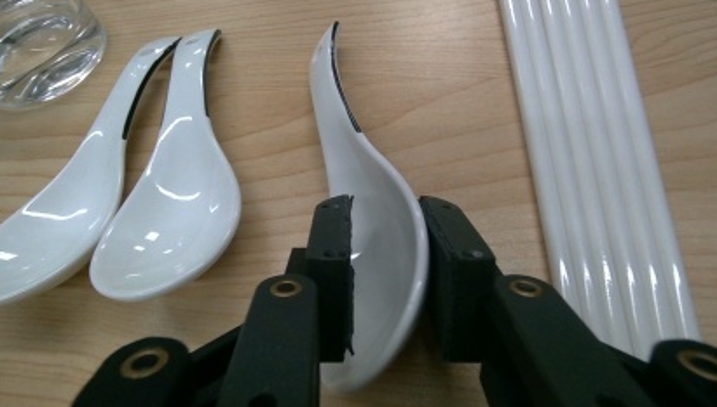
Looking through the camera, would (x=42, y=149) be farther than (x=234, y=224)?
Yes

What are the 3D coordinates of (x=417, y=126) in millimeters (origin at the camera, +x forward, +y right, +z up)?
(138, 21, 28)

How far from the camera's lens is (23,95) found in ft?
0.547

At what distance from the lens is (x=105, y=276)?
0.100 m

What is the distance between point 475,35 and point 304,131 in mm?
82

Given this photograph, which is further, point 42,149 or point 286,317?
point 42,149

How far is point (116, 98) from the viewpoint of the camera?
0.148 metres

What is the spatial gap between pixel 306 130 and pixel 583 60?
0.341ft

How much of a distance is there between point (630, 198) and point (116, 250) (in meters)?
0.149

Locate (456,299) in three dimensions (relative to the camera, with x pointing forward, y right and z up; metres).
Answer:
(0.072, 0.019, -0.018)

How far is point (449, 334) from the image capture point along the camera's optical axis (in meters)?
0.075

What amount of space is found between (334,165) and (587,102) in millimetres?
88

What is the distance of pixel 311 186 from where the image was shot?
5.17 inches

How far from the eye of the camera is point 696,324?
0.304 feet

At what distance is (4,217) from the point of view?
5.61 inches

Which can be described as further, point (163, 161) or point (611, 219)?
point (163, 161)

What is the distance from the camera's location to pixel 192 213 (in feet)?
0.371

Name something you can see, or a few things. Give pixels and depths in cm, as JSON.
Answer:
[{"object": "white ceramic spoon", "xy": [351, 145], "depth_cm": 10.6}]
